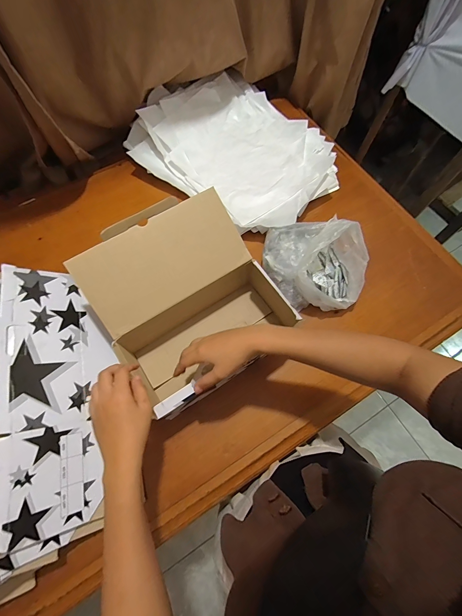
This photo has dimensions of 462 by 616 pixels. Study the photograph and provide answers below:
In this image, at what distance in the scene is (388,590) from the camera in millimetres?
174

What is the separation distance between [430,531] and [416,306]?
51.3cm

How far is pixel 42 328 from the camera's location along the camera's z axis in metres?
0.490

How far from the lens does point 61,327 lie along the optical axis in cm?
51.1

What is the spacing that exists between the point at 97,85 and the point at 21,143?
0.217 meters

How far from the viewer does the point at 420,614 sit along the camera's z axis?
0.159 m

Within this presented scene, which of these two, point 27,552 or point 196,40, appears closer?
point 27,552

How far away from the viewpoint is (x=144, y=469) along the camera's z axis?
1.618 ft

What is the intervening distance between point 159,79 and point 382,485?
830 millimetres

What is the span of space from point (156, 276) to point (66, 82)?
441mm

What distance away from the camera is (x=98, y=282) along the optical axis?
0.468 metres

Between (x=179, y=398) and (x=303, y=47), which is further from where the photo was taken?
(x=303, y=47)

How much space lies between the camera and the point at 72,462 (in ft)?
1.467

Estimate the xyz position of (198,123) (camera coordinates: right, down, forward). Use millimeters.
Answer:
(-82, -464, 727)

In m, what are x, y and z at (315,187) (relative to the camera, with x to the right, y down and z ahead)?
(0.189, -0.269, 0.647)

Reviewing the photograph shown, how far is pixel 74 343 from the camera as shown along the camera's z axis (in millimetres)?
514

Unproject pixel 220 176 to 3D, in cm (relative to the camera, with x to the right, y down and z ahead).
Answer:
(-2.6, -31.3, 68.8)

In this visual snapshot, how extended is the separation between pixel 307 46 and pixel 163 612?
1.040 m

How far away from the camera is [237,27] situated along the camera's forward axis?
60.9cm

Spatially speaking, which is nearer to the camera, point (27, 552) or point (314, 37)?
point (27, 552)

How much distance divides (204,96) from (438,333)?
30.42 inches

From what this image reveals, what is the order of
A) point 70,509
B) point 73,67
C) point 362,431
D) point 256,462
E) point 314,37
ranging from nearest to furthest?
point 70,509, point 256,462, point 73,67, point 314,37, point 362,431

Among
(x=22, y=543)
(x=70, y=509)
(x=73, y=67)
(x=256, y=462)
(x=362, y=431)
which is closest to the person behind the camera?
(x=22, y=543)
